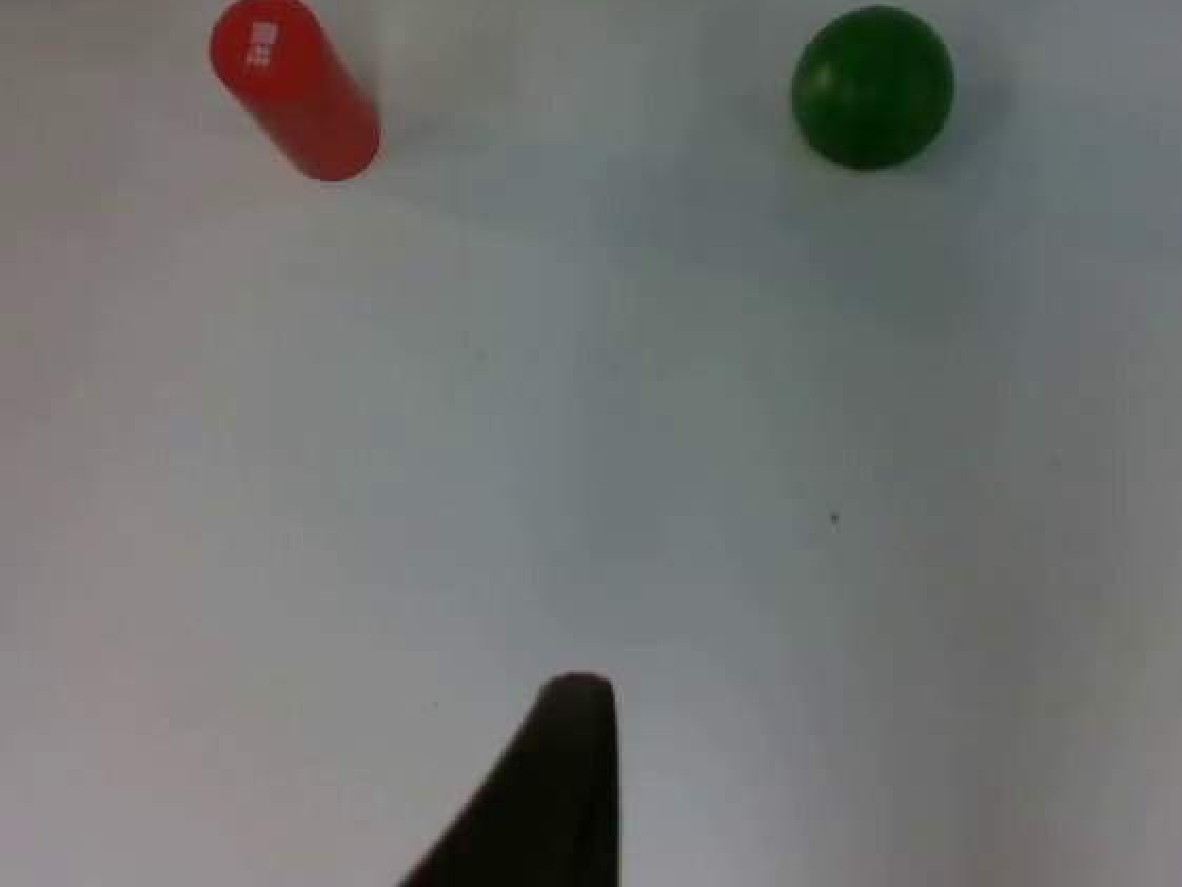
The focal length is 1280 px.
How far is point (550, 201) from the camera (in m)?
0.38
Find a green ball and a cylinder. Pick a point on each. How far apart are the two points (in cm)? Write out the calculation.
Green ball: at (871, 85), depth ≈ 34.6 cm
Cylinder: at (296, 85), depth ≈ 32.9 cm
Difference across the image ≈ 14.9 cm
Depth difference = 34.6 − 32.9 = 1.7 cm
Straight-line distance = √(difference across the image² + depth difference²) = √(14.9² + 1.7²) = 15.0 cm
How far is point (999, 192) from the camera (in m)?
0.38
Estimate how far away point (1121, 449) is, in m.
0.36
